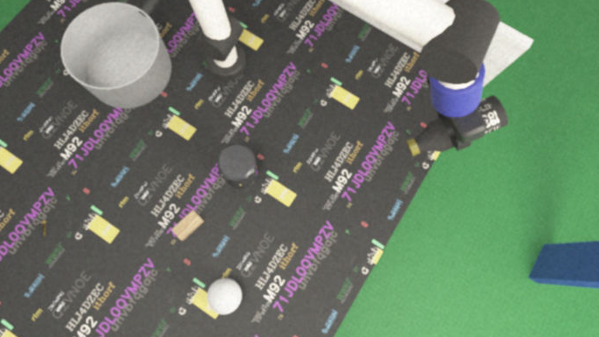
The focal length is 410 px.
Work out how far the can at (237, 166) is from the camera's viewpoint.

79.9 centimeters

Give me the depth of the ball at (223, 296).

78.8 centimeters

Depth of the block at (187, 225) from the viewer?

85.6 centimeters

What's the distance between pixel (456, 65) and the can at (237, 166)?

45.7 centimeters

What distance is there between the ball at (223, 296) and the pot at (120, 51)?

61.0 centimeters

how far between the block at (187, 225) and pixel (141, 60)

40.7 centimeters

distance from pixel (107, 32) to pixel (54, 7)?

17.1 centimeters

